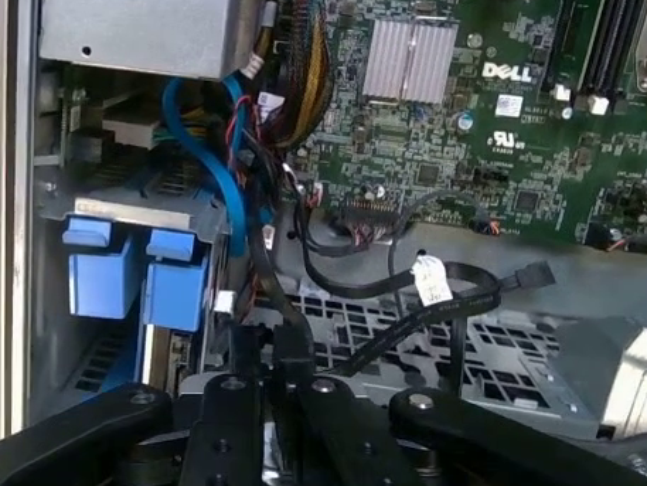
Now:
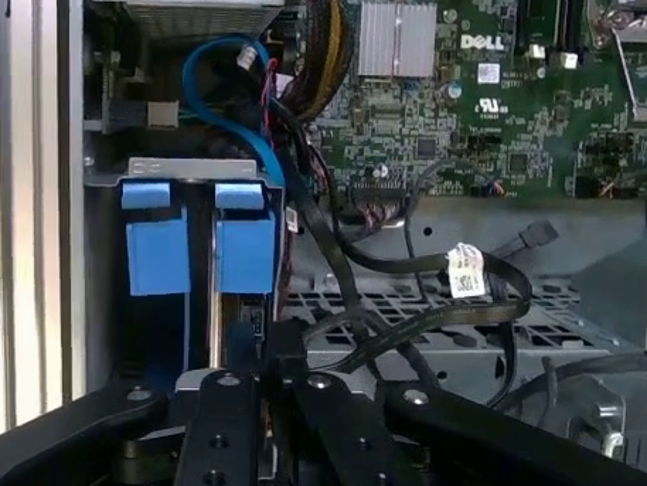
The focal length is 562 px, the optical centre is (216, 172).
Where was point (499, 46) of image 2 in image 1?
[525, 77]
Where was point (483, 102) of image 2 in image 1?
[498, 135]
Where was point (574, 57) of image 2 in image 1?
[604, 102]
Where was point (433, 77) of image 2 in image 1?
[447, 103]
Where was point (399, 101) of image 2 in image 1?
[406, 124]
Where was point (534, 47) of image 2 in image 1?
[559, 88]
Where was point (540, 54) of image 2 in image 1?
[564, 96]
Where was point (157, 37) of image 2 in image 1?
hidden
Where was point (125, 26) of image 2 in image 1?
hidden
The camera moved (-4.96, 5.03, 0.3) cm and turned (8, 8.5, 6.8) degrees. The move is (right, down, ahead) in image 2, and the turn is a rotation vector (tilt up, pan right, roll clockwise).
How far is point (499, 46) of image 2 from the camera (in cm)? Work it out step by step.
Same point in image 1: (525, 77)
Lens distortion: small
Without the rotation = (525, 77) rotated by (-8, -8.5, -6.8) degrees = (412, 132)
Disparity in x = 412 - 499 = -87 px
Pixels from centre = 412 - 216 = 196 px
Depth = (focal length * move right - pixels from centre * move ahead) / disparity = (562 * (-4.96) - 196 * 0.3) / (-87) = (-2787.52 - 58.8) / (-87) = -2846.32 / (-87) = 32.7 cm
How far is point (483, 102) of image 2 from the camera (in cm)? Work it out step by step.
Same point in image 1: (498, 135)
Lens distortion: small
Without the rotation = (498, 135) rotated by (-8, -8.5, -6.8) degrees = (398, 187)
Disparity in x = 398 - 483 = -85 px
Pixels from centre = 398 - 216 = 182 px
Depth = (focal length * move right - pixels from centre * move ahead) / disparity = (562 * (-4.96) - 182 * 0.3) / (-85) = (-2787.52 - 54.6) / (-85) = -2842.12 / (-85) = 33.4 cm
